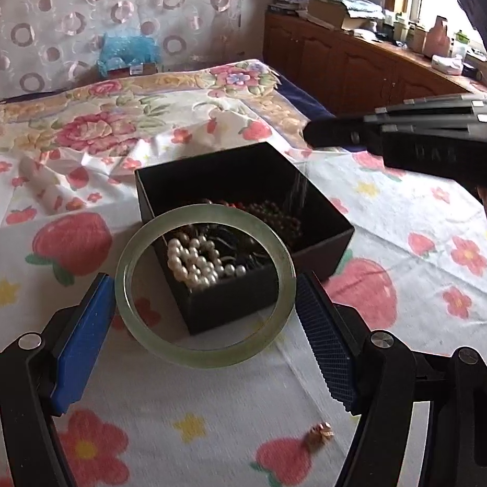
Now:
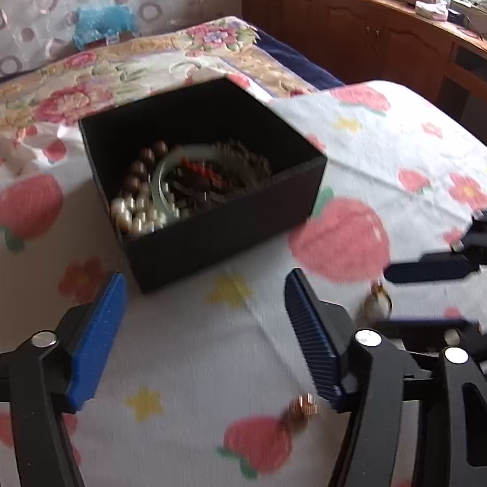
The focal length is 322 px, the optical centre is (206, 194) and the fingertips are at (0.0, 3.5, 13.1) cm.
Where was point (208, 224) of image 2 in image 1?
[252, 281]
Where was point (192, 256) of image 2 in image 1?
[237, 306]
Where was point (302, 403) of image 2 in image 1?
[321, 427]
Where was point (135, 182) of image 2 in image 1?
[185, 237]
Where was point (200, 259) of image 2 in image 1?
[242, 309]
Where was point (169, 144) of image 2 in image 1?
[213, 202]
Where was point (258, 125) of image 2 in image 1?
[290, 187]
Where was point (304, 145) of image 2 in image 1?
[333, 212]
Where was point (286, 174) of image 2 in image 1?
[321, 243]
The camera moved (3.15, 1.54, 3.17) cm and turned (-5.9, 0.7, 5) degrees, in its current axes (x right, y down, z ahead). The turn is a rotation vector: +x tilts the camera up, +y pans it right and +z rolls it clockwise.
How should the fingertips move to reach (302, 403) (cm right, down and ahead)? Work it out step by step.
In image 1: (321, 427)
Lens distortion: too large to triangulate
Depth by eye ≈ 13.1 cm
Right of the camera ≈ 4.8 cm
Down from the camera ≈ 10.4 cm
From the fingertips = (right, down, depth) − fingertips = (4.8, 10.4, 13.1) − (0.0, 3.5, 13.1) = (4.8, 6.9, 0.0) cm
Between the fingers? no
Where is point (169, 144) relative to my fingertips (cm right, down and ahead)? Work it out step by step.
In image 1: (213, 202)
Lens distortion: small
Without the rotation = (213, 202) rotated by (5.9, -0.7, -5) degrees = (208, 168)
Parallax in x = 208 − 169 = 39 px
Pixels from centre = 208 − 206 = 2 px
Depth = (focal length × move right − pixels from centre × move ahead) ÷ parallax = (322 × 3.15 − 2 × 3.17) ÷ 39 = (1014.3 − 6.34) ÷ 39 = 1007.96 ÷ 39 = 25.8 cm
Right of the camera = (x − centre x) × depth ÷ focal length = (169 − 206) × 25.8 ÷ 322 = -3.0 cm
Down from the camera = (y − centre y) × depth ÷ focal length = (144 − 194) × 25.8 ÷ 322 = -4.0 cm
From the fingertips = (right, down, depth) − fingertips = (-3.0, -4.0, 25.8) − (0.0, 3.5, 13.1) = (-3.0, -7.5, 12.7) cm
Between the fingers? no
